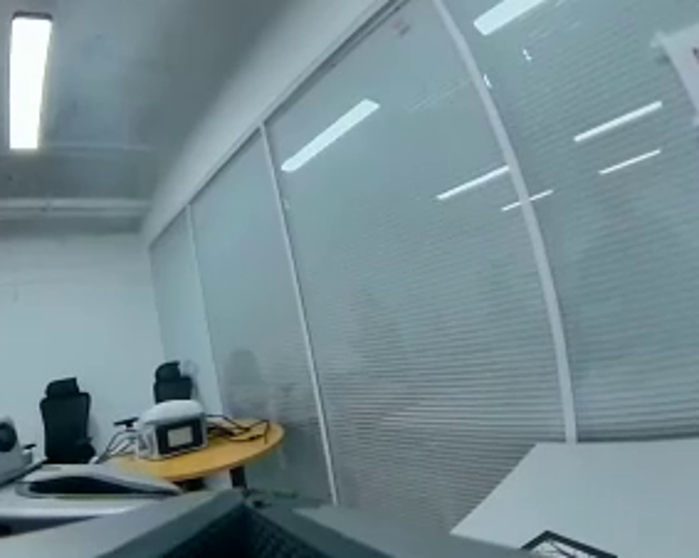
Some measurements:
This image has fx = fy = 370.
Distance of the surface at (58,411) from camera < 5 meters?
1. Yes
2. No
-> 1
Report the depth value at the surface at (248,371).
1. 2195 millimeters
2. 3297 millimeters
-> 1
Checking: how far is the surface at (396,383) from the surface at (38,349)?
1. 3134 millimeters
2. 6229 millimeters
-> 1
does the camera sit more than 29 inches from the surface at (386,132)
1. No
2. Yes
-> 2
